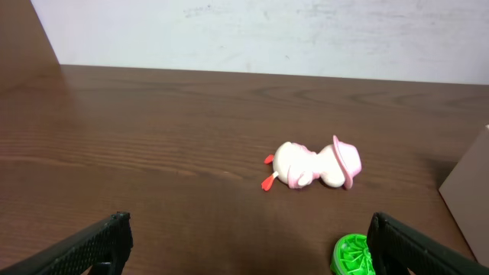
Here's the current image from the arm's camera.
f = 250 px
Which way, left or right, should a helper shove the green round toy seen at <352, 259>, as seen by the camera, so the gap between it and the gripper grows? right
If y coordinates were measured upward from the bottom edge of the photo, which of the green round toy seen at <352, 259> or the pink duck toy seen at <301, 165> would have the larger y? the pink duck toy
